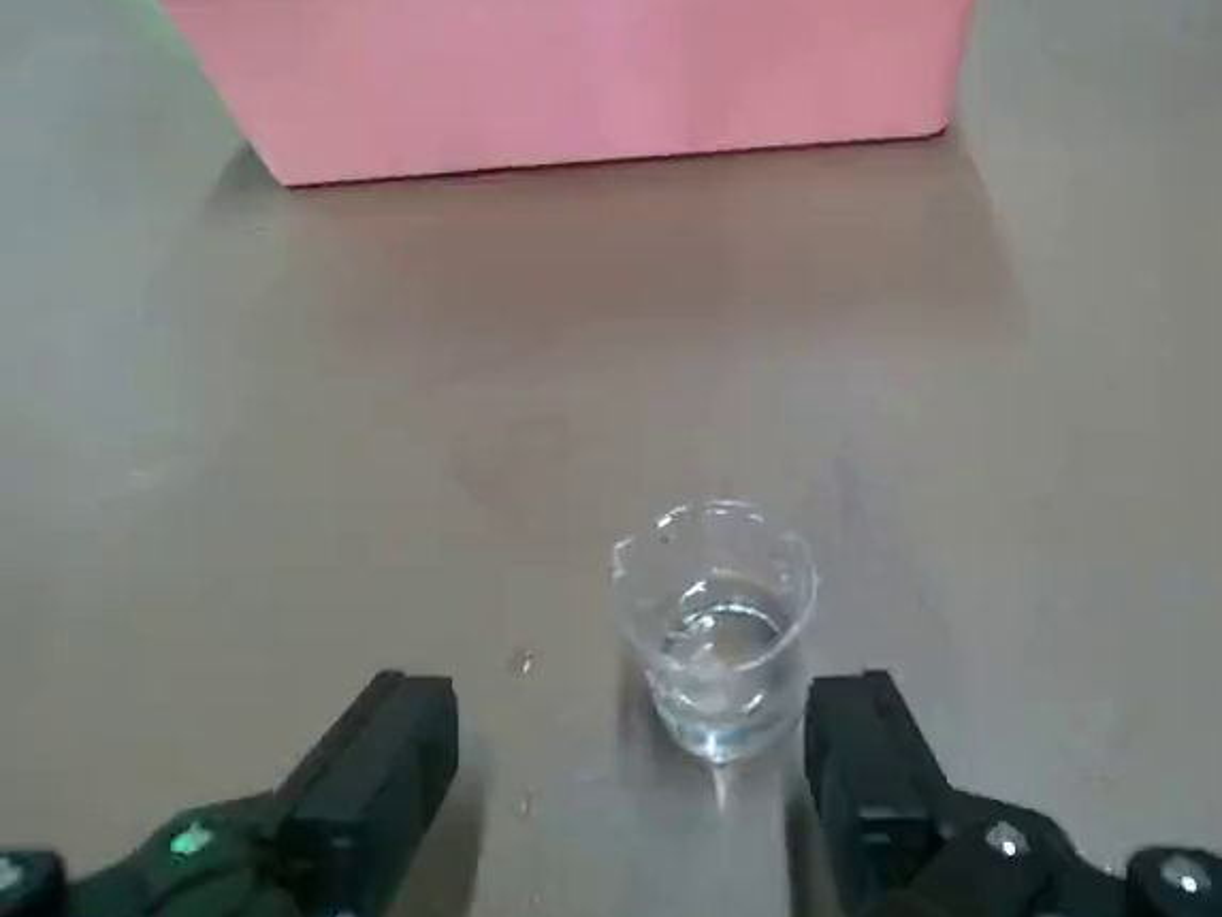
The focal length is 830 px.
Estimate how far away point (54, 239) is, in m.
0.364
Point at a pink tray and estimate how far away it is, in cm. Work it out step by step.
Location: (555, 20)
Edge pixels: (193, 50), (962, 50)
Size in pixels = 962 − 193 = 769 px
Physical size ≈ 29.8 cm
Depth = focal length × physical size ÷ size in pixels = 830 × 29.8 ÷ 769 = 32.2 cm
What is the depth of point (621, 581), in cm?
21.4
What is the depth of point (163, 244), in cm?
35.3
